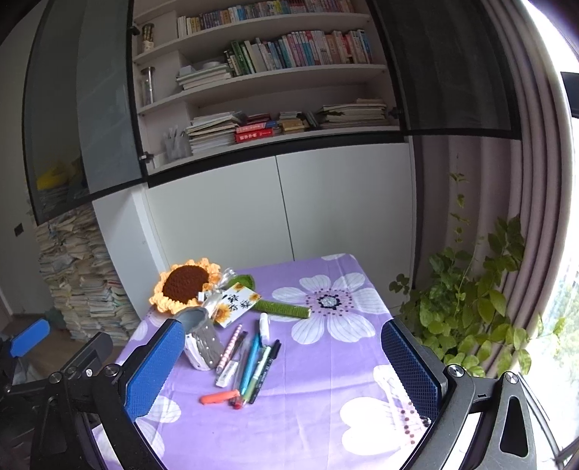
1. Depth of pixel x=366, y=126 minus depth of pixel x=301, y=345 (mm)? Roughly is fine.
469 millimetres
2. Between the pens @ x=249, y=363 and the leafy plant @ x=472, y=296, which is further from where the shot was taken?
the leafy plant
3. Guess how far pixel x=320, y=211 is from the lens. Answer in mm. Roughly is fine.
852 millimetres
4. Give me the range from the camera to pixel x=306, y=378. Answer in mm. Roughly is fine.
305 millimetres
